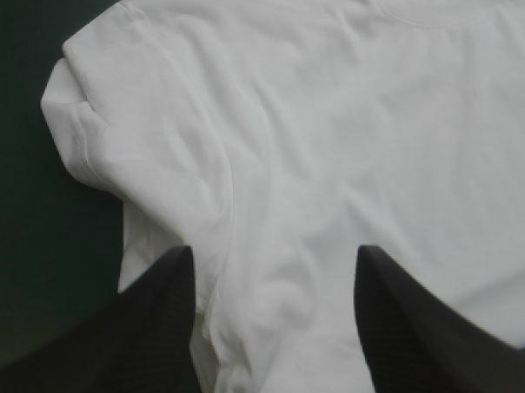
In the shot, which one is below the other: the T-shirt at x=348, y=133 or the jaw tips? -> The jaw tips.
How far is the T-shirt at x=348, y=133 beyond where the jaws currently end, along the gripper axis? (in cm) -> 18.7 cm.
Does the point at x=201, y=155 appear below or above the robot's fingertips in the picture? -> Above.
